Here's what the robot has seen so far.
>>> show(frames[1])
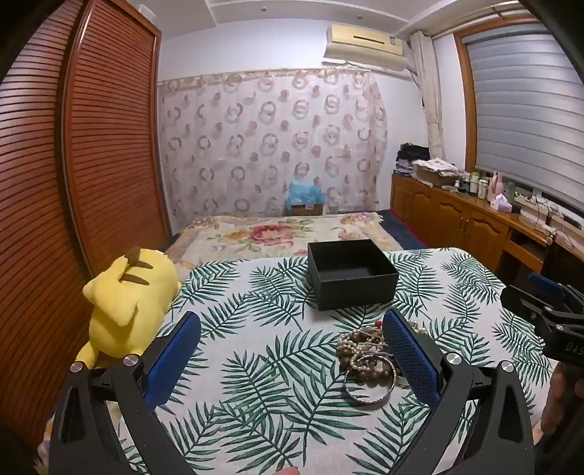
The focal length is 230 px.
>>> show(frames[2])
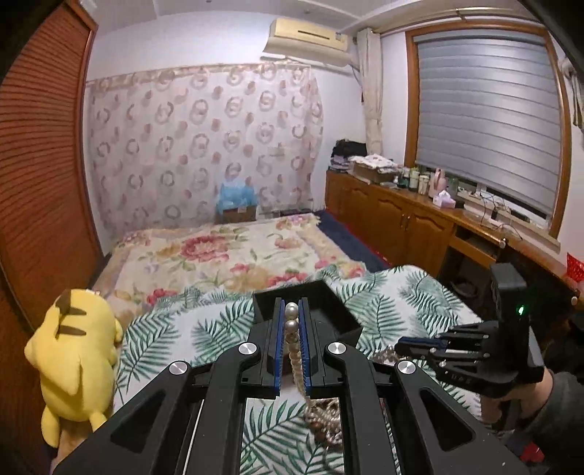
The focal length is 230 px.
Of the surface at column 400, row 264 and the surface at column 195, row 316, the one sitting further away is the surface at column 400, row 264.
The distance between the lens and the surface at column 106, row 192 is 1.49 metres.
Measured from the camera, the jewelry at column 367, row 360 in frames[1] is 0.23 metres away.
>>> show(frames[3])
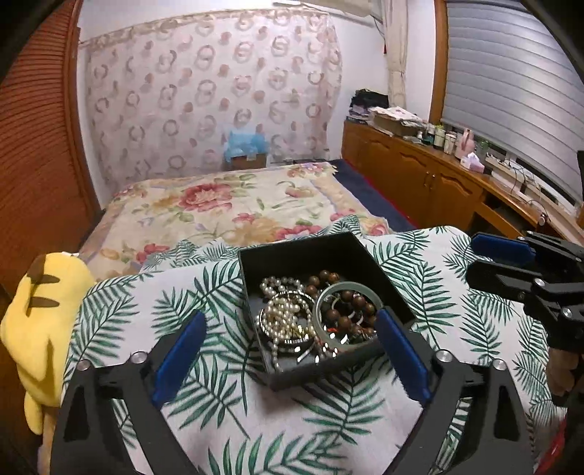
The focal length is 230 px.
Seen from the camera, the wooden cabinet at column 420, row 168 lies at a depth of 1.28 metres.
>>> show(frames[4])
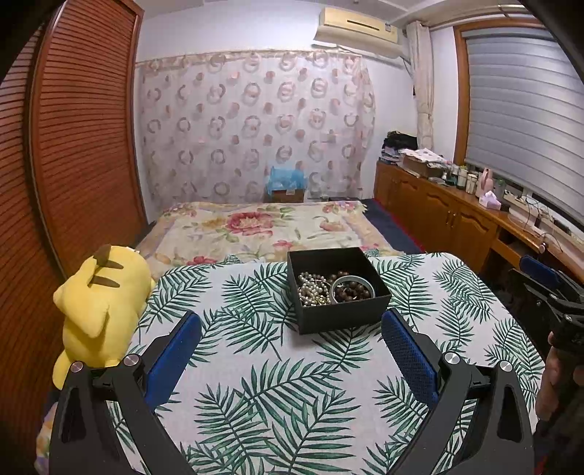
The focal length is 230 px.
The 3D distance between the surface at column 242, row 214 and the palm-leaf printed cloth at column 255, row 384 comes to 1.19 metres.
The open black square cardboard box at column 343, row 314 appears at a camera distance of 0.28 metres.
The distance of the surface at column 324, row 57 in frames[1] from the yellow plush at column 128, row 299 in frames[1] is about 2.43 metres.
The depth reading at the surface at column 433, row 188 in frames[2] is 1.43 metres.
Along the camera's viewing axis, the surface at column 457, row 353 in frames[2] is 0.16 metres out.
